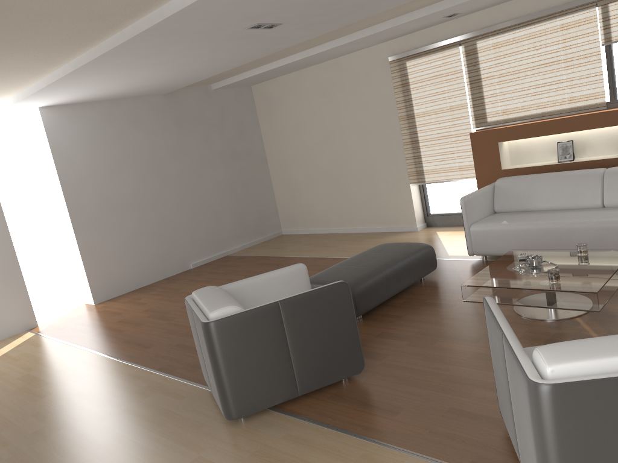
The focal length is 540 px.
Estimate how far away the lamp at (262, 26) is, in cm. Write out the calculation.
Endpoints: (247, 28), (281, 24)
Physical span ≈ 28.6 cm
Span in pixels = √((281 − 247)² + (28 − 24)²) = 34 px
Distance from the camera = focal length × physical span / span in pixels = 540 × 28.6 / 34 = 454.2 cm
